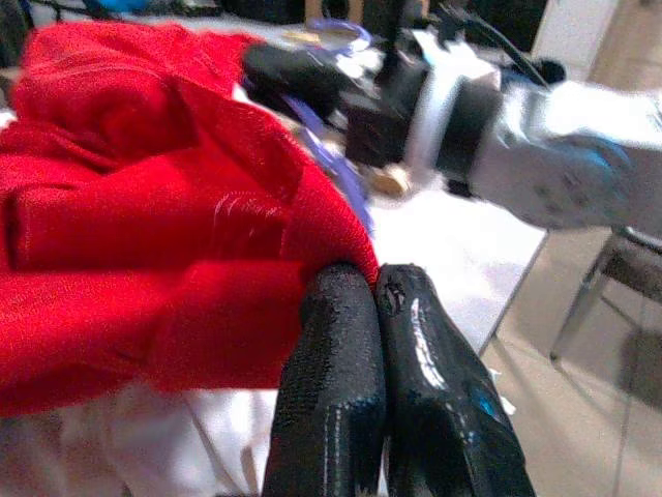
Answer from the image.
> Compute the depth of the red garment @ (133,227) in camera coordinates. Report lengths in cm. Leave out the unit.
12.3
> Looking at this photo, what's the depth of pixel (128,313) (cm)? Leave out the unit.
11.4
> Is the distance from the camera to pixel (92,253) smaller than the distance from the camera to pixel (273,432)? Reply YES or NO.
NO
